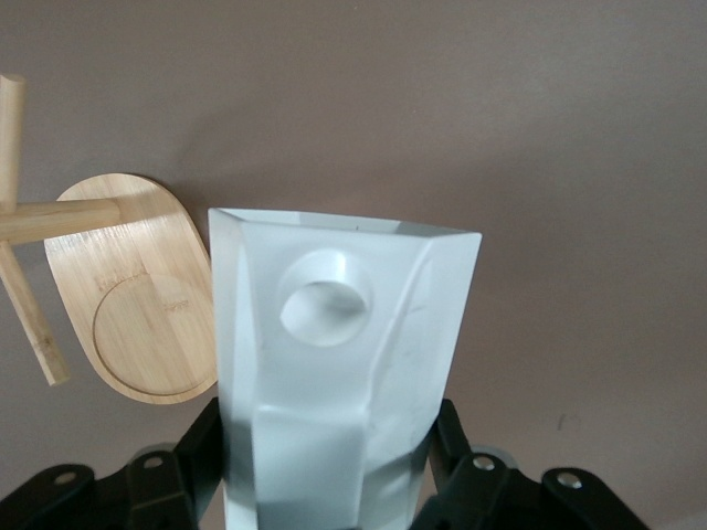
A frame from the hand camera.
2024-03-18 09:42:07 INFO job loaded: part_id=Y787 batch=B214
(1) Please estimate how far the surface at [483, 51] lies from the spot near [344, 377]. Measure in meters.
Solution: ~0.372 metres
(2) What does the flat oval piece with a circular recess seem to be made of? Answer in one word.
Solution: Wood
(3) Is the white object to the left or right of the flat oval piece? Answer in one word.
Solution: Right
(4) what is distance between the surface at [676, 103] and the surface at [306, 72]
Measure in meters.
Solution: ~0.352 metres
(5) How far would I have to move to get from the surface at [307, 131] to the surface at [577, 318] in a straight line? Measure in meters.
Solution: ~0.328 metres
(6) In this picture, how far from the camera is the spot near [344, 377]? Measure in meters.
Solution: ~0.109 metres
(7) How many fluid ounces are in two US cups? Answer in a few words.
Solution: 16 fluid ounces
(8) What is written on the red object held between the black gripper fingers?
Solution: The object is white, not red.
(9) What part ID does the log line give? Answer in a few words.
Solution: Y787
